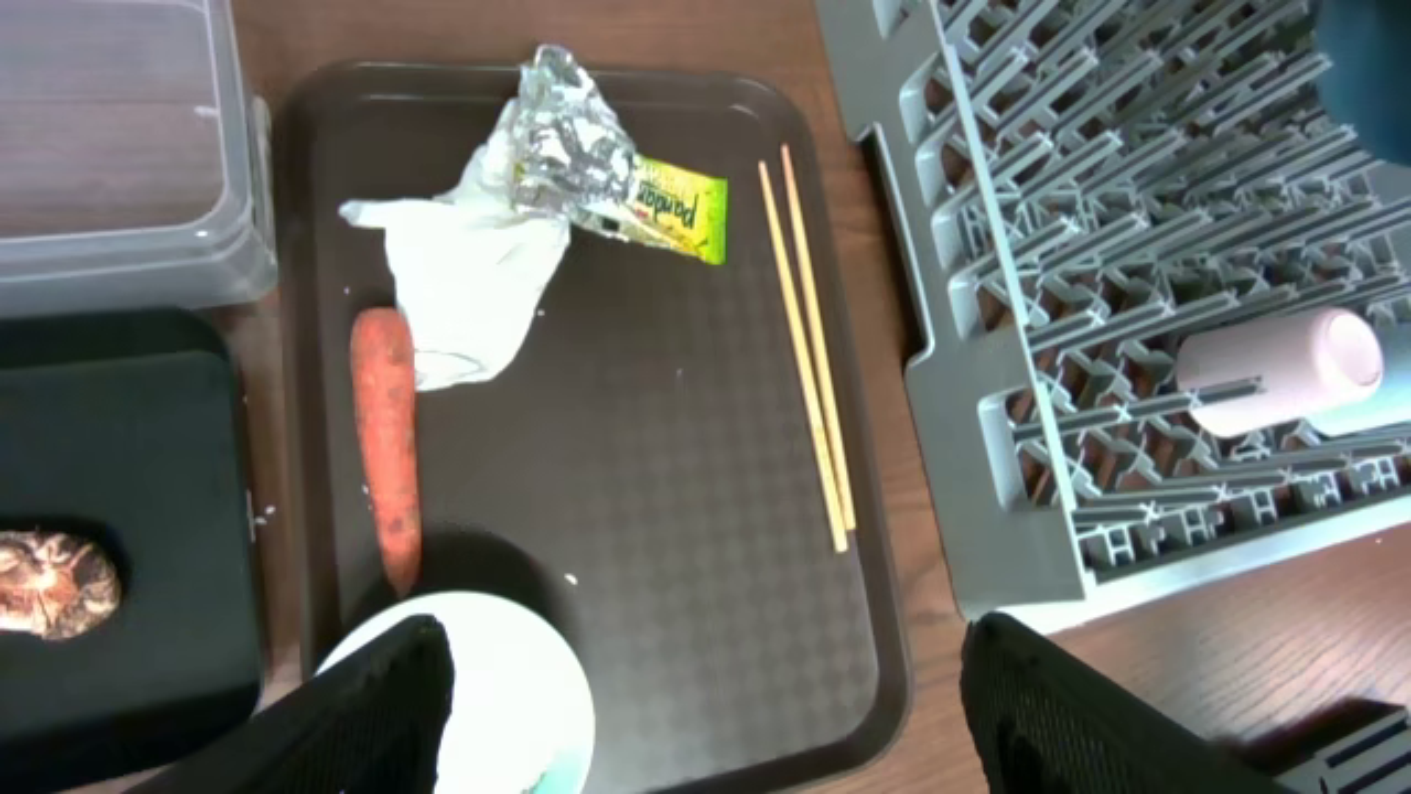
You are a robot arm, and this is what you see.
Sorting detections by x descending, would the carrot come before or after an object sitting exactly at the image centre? After
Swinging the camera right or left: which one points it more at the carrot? Left
